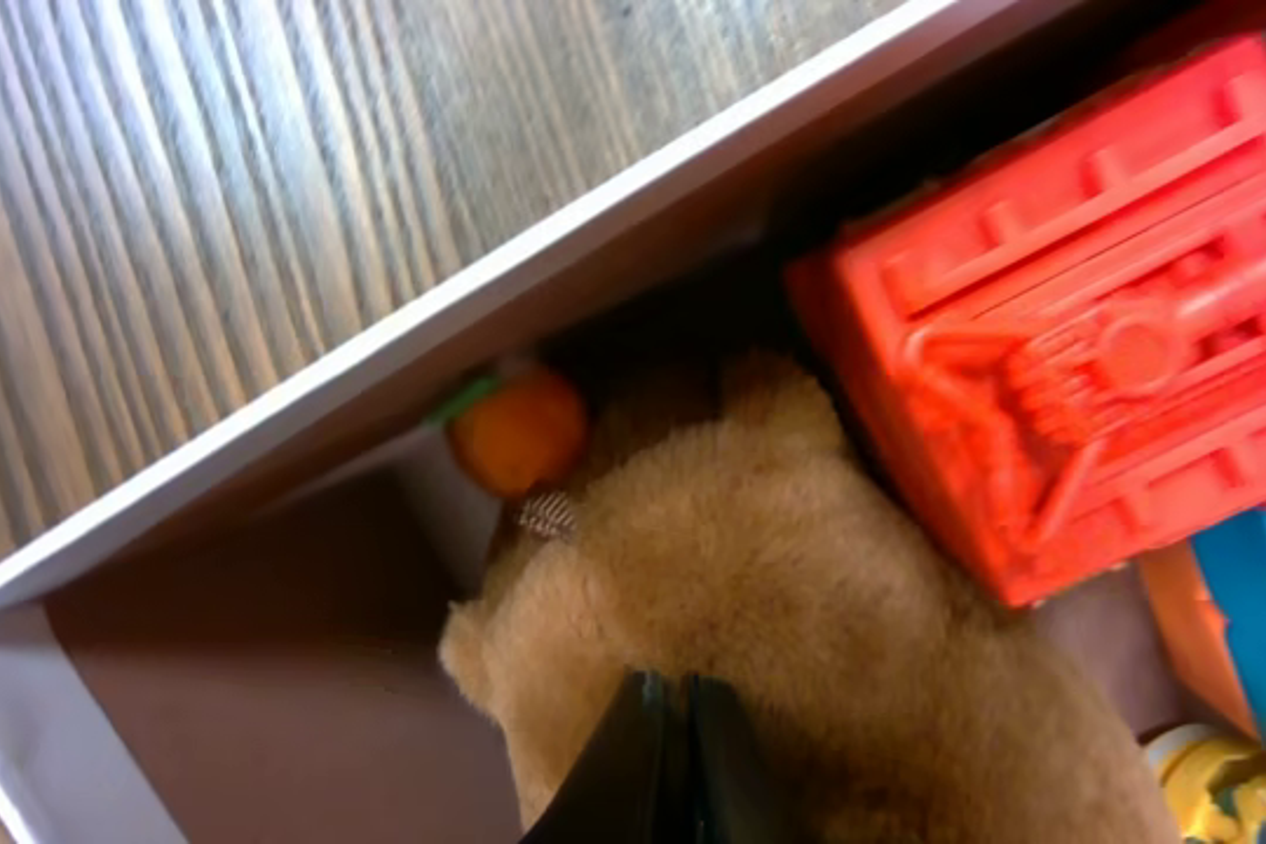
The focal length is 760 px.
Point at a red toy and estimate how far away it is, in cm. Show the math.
Location: (1107, 338)
Opposite edges: (1066, 118), (1254, 503)
Apparent size = √((1254 − 1066)² + (503 − 118)²) = 428 px
Actual size ≈ 4.6 cm
Distance = focal length × actual size ÷ apparent size = 760 × 4.6 ÷ 428 = 8.2 cm
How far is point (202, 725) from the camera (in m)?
0.09
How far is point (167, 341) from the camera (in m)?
0.16
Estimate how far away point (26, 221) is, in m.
0.16
